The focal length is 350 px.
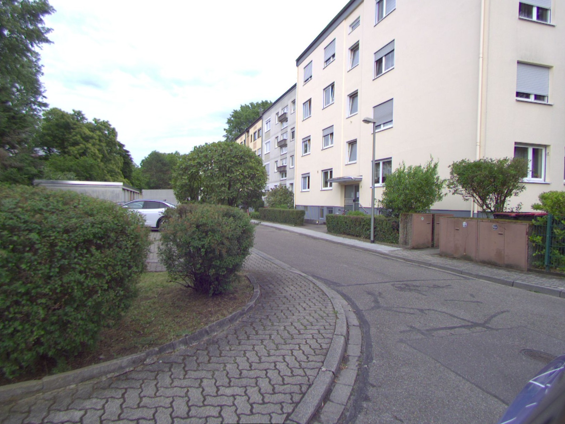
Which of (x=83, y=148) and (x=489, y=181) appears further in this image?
(x=83, y=148)

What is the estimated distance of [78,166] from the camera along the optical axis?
38860 millimetres

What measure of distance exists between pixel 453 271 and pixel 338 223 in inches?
309

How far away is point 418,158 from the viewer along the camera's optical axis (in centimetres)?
1568

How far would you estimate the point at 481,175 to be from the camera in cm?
946

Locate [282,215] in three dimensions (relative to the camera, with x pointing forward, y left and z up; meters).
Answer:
(23.52, 0.04, -0.18)

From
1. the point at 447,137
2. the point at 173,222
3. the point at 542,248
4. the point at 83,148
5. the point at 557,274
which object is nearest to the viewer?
the point at 173,222

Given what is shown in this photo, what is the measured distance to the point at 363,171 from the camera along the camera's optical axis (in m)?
19.9

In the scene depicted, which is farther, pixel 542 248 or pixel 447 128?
pixel 447 128

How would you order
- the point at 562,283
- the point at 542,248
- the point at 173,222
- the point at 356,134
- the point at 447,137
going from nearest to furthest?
the point at 173,222 < the point at 562,283 < the point at 542,248 < the point at 447,137 < the point at 356,134

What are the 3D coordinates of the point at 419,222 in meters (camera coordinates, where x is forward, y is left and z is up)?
(11.71, -4.43, -0.31)

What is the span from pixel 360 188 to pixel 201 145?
48.1 ft

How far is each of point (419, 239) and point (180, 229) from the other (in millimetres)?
9354

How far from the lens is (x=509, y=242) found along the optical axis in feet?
27.9

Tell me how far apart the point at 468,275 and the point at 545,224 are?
6.52 feet

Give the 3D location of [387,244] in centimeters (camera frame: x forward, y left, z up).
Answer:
(1281, -371, -111)

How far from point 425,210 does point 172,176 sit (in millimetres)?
9438

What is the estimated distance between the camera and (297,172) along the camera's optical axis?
1152 inches

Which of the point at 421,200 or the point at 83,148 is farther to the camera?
the point at 83,148

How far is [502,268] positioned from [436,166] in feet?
23.2

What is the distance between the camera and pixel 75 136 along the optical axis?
145ft

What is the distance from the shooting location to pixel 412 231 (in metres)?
11.7

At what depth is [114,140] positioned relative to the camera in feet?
165
